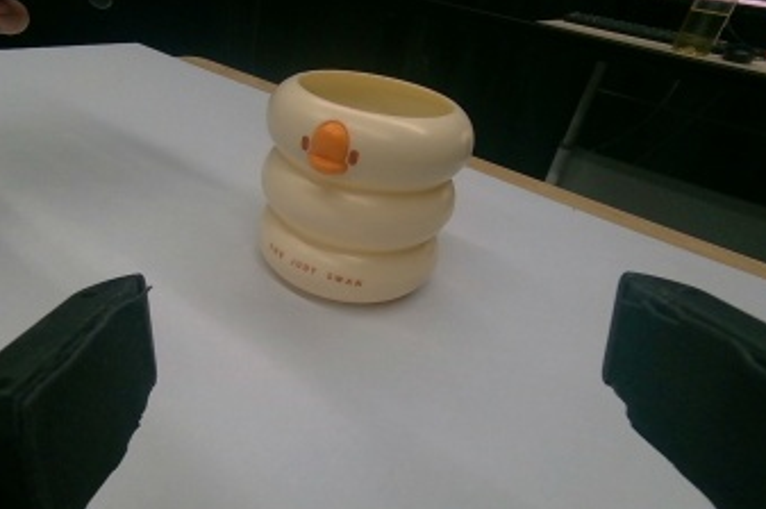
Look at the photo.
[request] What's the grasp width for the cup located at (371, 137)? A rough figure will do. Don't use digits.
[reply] Ninety-six millimetres
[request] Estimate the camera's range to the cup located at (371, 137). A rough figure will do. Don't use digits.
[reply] Two hundred five millimetres
